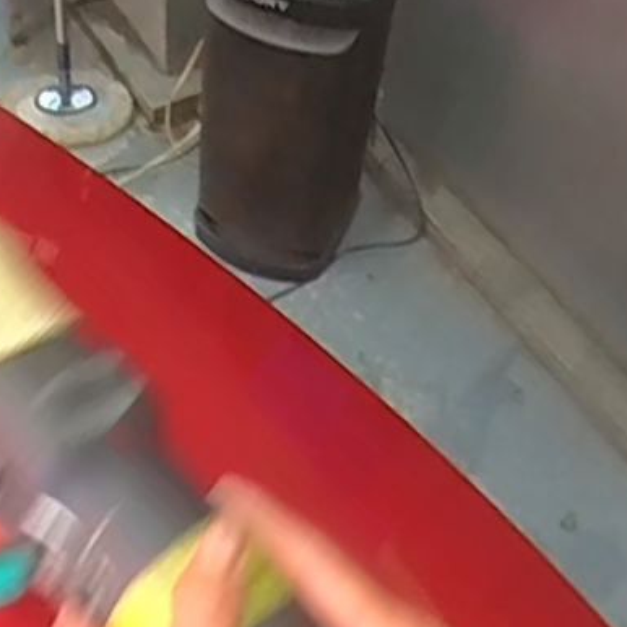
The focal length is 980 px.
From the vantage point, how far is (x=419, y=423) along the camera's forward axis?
172.7cm

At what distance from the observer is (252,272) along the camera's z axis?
1938mm

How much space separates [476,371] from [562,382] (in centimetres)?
15.5

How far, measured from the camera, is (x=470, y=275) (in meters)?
1.949

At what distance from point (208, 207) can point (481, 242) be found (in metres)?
0.543

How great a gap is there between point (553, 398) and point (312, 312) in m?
0.457

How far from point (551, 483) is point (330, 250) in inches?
23.05

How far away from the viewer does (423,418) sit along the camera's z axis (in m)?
1.722

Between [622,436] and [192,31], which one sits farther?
[192,31]

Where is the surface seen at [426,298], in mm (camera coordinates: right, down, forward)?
(219, -30, 1927)

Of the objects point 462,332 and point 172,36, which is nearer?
point 462,332

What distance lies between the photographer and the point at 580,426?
1.751m

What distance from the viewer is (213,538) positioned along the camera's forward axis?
323 mm

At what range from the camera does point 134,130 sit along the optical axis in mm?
2150

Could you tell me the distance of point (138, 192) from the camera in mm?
2063

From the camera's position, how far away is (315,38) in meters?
1.508

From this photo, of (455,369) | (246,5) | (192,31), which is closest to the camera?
(246,5)

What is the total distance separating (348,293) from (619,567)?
69.0 centimetres

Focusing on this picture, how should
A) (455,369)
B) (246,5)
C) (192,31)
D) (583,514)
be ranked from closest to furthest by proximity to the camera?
(246,5) < (583,514) < (455,369) < (192,31)

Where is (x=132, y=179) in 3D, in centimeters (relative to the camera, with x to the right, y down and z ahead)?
(-38.0, -28.1, 205.7)

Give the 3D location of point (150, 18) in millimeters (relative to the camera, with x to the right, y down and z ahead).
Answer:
(-359, -647, 2160)

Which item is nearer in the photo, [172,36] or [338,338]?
[338,338]

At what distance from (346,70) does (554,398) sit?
685 millimetres
